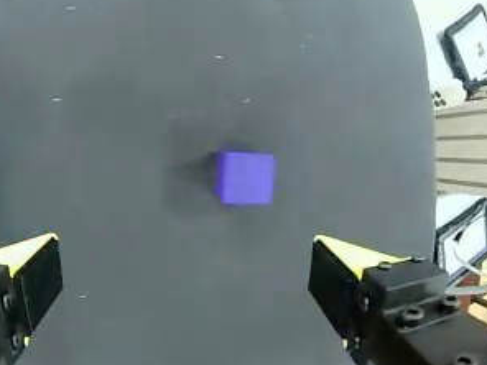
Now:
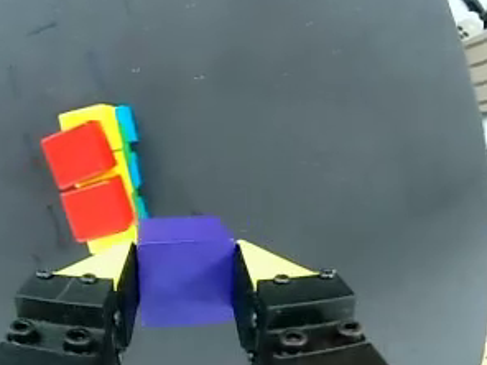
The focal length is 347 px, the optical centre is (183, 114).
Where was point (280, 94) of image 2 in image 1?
[159, 144]
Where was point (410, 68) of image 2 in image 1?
[355, 143]
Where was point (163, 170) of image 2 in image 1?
[1, 202]
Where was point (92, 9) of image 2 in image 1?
out of view
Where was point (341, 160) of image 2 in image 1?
[225, 245]
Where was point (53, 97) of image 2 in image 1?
out of view
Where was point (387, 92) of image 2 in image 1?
[313, 170]
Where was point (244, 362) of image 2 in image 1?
out of view
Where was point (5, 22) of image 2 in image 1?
out of view
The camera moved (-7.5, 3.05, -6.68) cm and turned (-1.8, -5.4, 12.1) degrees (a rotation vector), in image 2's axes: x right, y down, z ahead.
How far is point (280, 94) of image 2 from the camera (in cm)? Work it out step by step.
In image 1: (159, 144)
Lens distortion: small
Without the rotation = (159, 144) rotated by (1.8, 5.4, -12.1) degrees = (197, 134)
Disparity in x = 197 − 280 = -83 px
Pixels from centre = 197 − 183 = 14 px
Depth = (focal length × move right − pixels from centre × move ahead) ÷ disparity = (347 × (-7.5) − 14 × (-6.68)) ÷ (-83) = (-2602.5 − (-93.52)) ÷ (-83) = -2508.98 ÷ (-83) = 30.2 cm
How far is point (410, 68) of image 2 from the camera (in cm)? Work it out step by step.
In image 1: (355, 143)
Lens distortion: too large to triangulate
Depth by eye ≈ 28.9 cm
